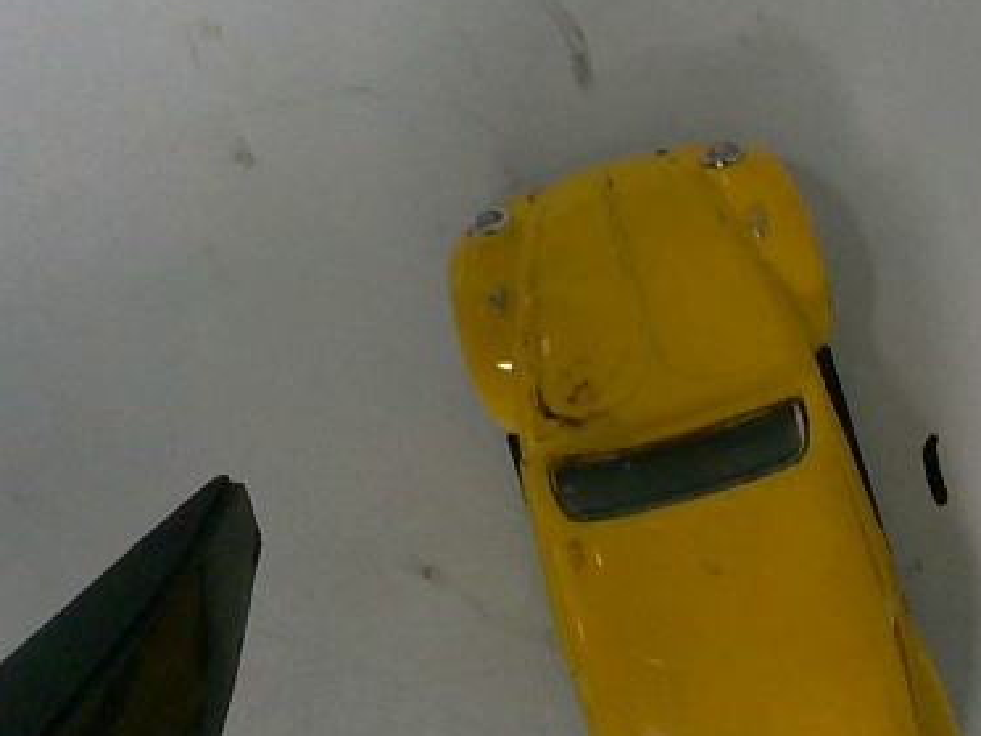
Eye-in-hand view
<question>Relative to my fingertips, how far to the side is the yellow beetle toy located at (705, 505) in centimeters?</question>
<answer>right by 0.9cm</answer>
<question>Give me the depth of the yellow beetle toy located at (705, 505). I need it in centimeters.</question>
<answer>11.1cm</answer>
